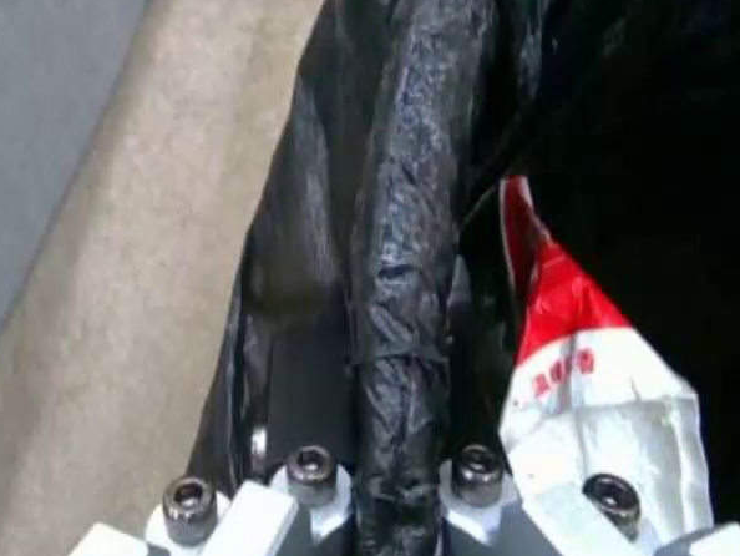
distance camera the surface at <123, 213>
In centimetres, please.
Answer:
Somewhere near 53.0 cm.
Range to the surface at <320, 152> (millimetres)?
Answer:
Close to 131 mm.
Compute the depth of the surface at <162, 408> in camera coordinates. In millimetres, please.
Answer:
Close to 464 mm.
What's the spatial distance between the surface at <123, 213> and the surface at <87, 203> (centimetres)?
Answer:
Roughly 3.8 cm.
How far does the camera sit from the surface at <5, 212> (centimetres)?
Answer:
45.8 cm, roughly.
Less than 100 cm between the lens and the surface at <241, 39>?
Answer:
yes
